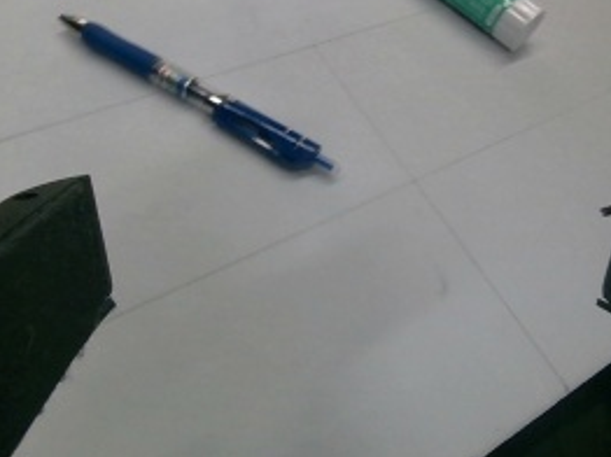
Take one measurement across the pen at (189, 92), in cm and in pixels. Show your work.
True size: about 13.4 cm
Edges: (79, 33), (331, 170)
Size in pixels = sqrt((331 - 79)^2 + (170 - 33)^2) = 287 px
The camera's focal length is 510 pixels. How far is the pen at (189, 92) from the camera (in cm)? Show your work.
Distance from the camera = focal length * true size / size in pixels = 510 * 13.4 / 287 = 23.8 cm
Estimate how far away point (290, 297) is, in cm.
19.7
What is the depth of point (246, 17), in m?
0.26
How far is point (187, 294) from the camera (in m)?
0.19
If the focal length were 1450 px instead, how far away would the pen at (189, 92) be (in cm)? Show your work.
Distance from the camera = focal length * true size / size in pixels = 1450 * 13.4 / 287 = 67.7 cm
